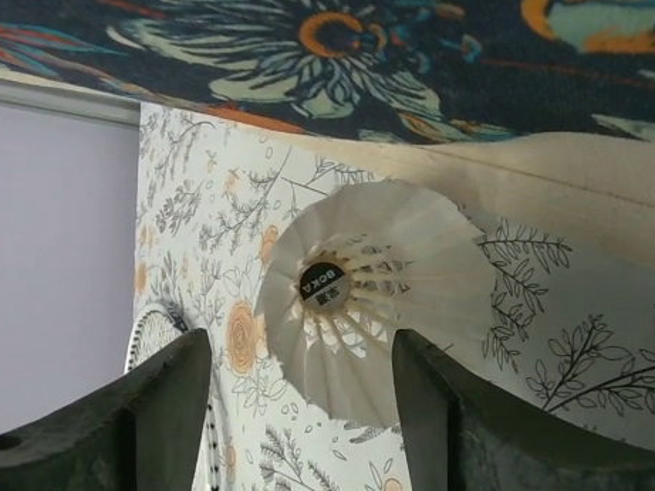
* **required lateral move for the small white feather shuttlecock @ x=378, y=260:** right
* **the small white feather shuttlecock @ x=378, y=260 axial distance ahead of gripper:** 2 cm
